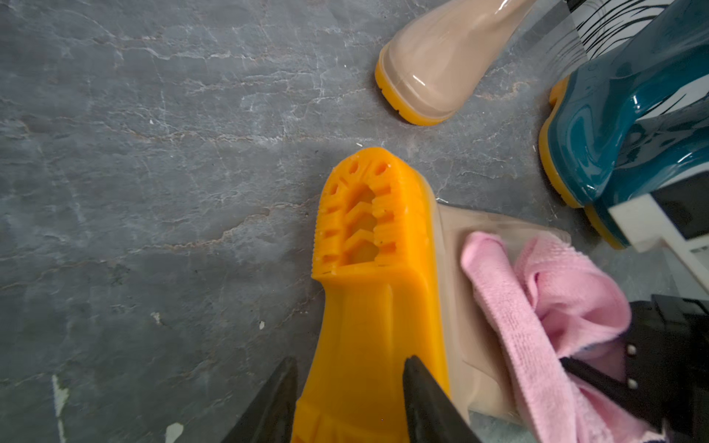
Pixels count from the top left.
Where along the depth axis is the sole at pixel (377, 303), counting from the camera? 11.2 cm
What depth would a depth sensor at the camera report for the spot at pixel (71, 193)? 12.0 cm
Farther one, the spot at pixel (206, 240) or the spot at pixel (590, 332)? the spot at pixel (590, 332)
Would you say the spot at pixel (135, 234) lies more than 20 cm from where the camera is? no
